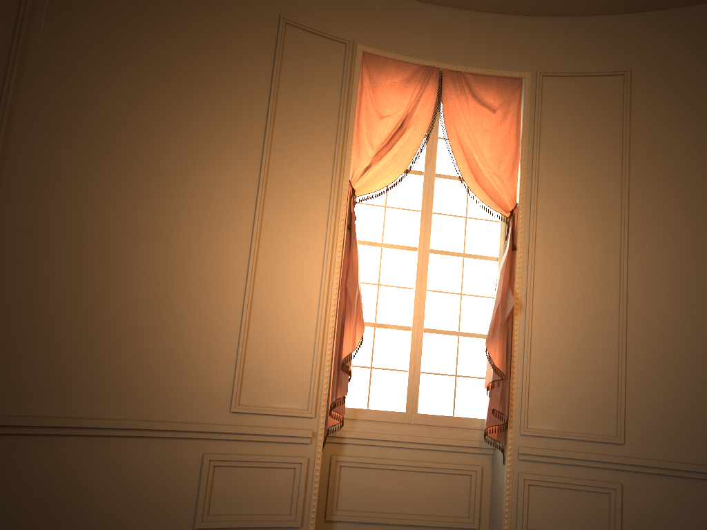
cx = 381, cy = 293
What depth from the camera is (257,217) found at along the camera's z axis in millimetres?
4135

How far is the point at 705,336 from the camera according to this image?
13.7 ft

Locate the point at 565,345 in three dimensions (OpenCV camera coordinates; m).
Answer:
(1.33, 0.38, 4.43)

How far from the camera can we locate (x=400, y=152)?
4597mm

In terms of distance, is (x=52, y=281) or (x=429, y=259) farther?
(x=429, y=259)

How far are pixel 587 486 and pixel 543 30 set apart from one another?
351 cm

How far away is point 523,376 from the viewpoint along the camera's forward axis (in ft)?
14.5

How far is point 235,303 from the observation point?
13.2ft

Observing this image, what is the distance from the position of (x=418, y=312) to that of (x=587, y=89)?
85.8 inches

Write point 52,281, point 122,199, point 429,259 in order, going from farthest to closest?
point 429,259 > point 122,199 > point 52,281

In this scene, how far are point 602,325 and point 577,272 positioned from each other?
1.40ft

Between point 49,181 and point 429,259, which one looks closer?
point 49,181

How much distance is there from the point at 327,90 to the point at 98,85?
1.60 meters

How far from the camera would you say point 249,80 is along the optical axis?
4.23 metres

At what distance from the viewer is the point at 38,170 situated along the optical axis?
3279 mm

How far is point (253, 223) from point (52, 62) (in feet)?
4.79

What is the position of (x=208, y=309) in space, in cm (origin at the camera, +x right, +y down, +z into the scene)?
(-111, 10, 392)

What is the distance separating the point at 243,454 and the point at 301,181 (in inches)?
74.8

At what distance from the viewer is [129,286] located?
3620mm

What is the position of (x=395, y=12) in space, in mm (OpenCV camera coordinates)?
(106, -2198, 4796)

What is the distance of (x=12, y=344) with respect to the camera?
3.15 metres

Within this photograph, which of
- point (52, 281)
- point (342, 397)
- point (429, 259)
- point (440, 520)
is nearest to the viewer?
point (52, 281)
